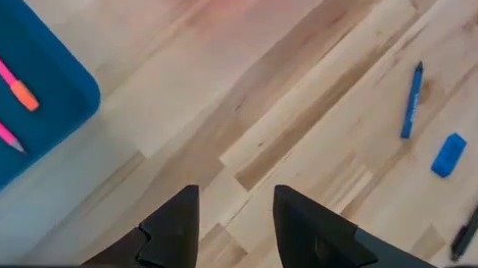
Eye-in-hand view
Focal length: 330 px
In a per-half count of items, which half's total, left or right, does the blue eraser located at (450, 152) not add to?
left
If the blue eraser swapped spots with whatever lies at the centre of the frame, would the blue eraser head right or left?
left
